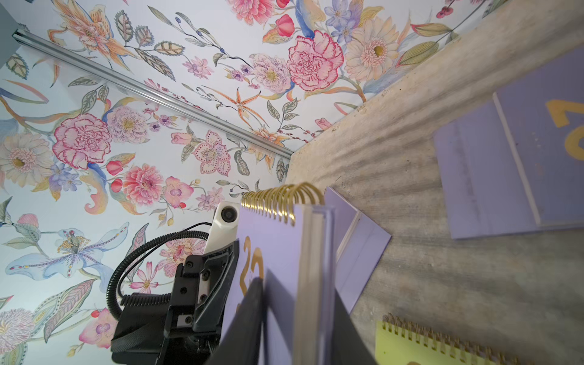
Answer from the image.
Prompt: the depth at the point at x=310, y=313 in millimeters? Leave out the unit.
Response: 60

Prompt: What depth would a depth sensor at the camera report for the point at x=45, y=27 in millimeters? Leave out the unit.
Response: 590

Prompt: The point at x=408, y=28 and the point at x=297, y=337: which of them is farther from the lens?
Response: point at x=408, y=28

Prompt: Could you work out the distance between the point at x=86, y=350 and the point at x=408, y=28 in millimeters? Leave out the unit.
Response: 1054

